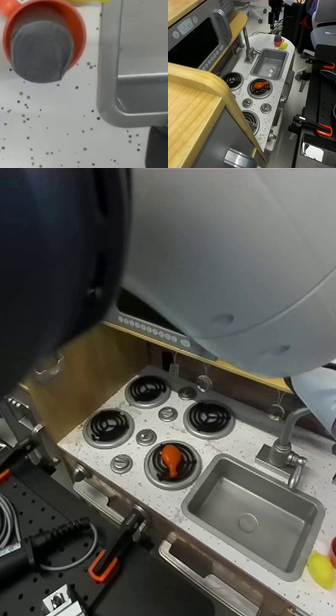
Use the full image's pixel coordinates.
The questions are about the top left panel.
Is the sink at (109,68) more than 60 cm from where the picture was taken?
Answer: No.
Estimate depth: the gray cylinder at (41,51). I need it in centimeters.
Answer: 21.2 cm.
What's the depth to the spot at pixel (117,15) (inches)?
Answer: 11.1 in.
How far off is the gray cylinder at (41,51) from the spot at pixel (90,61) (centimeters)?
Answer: 8.9 cm.
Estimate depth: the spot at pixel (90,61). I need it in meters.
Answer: 0.296 m.
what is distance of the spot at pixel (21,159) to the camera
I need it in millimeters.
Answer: 318 mm.
